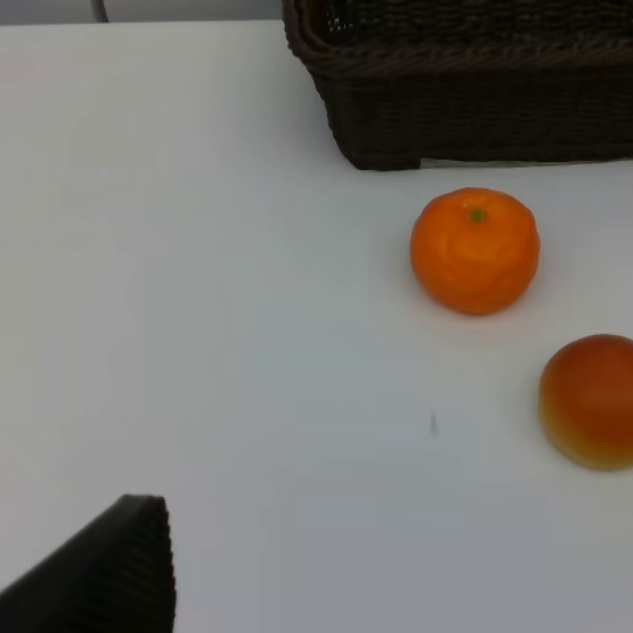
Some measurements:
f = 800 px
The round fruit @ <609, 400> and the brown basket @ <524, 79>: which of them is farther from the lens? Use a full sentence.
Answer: Of the round fruit @ <609, 400> and the brown basket @ <524, 79>, the more distant from the viewpoint is the brown basket.
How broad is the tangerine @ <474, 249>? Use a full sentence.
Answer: Width-wise, the tangerine @ <474, 249> comes in at 6.7 centimetres.
